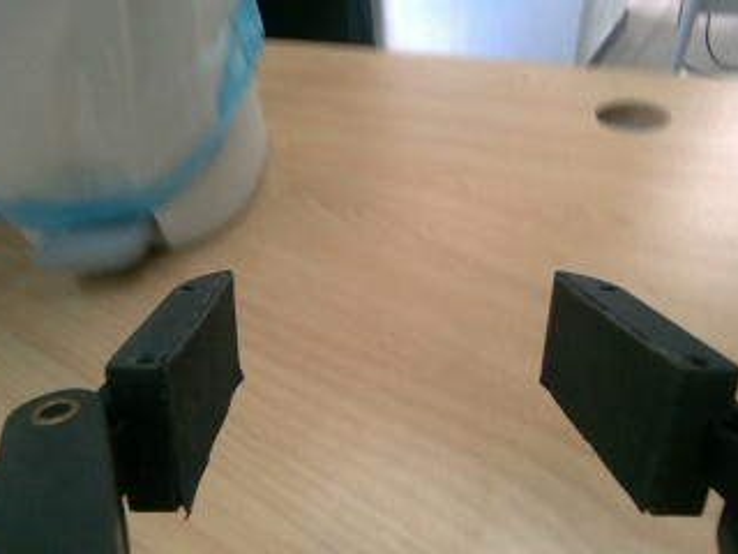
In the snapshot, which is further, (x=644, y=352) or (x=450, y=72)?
(x=450, y=72)

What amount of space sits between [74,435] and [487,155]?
1.108 ft

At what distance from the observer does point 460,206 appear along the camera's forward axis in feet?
1.038

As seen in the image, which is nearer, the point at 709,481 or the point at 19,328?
the point at 709,481

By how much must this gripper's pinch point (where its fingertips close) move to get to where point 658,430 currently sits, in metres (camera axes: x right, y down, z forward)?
(0.037, 0.016, -0.040)

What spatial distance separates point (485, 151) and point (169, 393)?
333 mm

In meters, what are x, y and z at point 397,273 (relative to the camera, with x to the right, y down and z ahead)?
(0.016, -0.002, 0.278)

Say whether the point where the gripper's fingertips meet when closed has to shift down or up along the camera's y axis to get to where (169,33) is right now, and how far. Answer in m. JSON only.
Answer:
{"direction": "up", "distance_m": 0.120}

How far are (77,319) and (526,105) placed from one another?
35.9 cm

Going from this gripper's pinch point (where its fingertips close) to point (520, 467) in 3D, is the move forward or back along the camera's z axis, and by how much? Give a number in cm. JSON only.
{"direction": "forward", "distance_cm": 7.9}

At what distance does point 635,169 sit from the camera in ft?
1.066

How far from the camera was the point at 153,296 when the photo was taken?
28.6cm

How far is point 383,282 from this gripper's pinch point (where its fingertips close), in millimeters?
161

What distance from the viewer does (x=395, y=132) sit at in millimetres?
398

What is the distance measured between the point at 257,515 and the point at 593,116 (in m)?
0.355

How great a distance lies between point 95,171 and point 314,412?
172 millimetres

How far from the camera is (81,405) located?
0.211 feet

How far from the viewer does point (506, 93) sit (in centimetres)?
42.9

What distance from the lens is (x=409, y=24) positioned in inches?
71.94

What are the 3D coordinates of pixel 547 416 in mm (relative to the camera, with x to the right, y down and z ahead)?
(72, 56, 206)

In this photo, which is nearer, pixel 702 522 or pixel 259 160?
pixel 702 522

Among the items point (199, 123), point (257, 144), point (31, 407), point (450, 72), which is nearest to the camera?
point (31, 407)

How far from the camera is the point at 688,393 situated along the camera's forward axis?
6.9 centimetres

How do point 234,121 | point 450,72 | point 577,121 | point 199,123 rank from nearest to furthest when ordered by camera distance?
1. point 199,123
2. point 234,121
3. point 577,121
4. point 450,72

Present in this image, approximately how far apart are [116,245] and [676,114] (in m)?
0.390

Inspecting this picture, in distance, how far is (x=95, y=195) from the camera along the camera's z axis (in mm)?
271

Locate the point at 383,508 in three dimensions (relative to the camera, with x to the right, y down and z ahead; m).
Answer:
(0.005, 0.086, 0.185)
